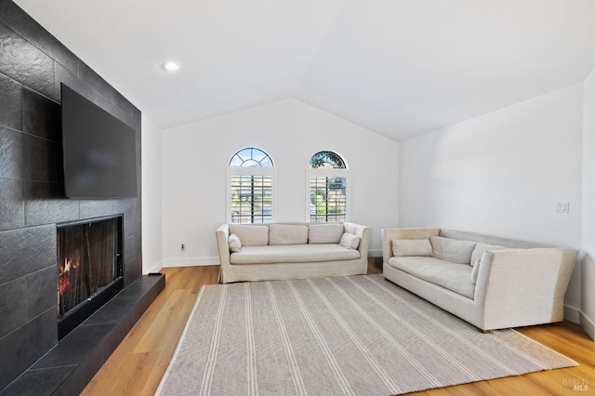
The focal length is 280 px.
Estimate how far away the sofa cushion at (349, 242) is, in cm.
440.0
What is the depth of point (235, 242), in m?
3.934
